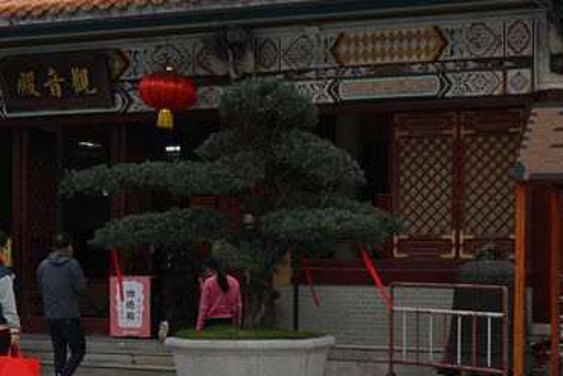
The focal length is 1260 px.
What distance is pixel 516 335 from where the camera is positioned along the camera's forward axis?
10.2 m

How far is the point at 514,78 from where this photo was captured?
13346 millimetres

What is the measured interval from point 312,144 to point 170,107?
3577 mm

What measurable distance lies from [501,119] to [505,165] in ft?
1.58

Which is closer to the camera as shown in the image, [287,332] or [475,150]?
[287,332]

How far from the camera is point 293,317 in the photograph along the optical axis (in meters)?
13.9

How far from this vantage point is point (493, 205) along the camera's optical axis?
1357cm

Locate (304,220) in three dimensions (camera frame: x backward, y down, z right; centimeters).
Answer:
(-1033, 26, 18)

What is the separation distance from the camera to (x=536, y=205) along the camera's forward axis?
44.6 ft

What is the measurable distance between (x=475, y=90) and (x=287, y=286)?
9.56 ft

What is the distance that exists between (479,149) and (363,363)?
2.57m

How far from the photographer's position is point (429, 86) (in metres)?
13.6

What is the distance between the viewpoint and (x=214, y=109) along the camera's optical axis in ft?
47.3

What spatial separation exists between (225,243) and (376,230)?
4.07ft

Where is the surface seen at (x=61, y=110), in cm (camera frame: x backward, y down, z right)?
(-1488, -92, -261)

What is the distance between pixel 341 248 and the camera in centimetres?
1482

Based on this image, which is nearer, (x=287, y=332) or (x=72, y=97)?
(x=287, y=332)

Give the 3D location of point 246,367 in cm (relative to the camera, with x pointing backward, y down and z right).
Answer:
(-1031, 145, -29)

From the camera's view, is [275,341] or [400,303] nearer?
[275,341]

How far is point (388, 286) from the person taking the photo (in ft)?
45.1

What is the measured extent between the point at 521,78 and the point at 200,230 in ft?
14.2
